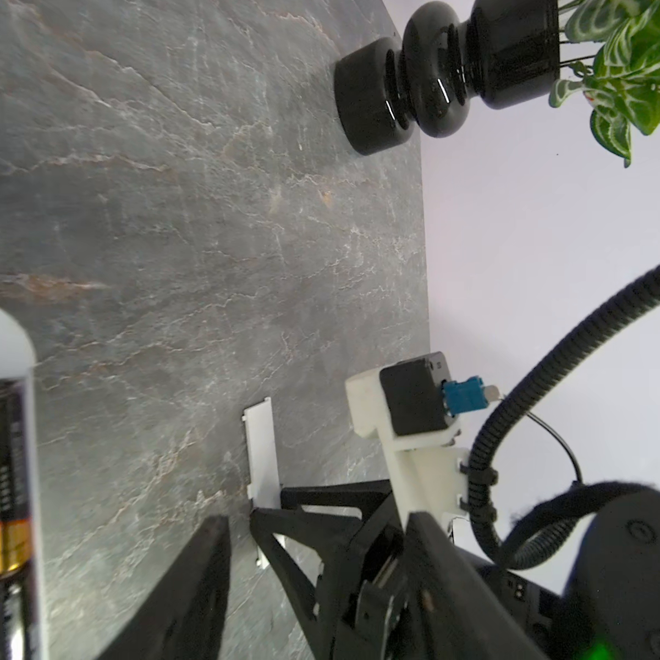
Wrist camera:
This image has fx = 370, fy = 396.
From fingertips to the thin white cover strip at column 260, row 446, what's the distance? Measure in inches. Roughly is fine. 6 in away.
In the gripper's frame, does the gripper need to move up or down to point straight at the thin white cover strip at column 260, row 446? You'd move down.
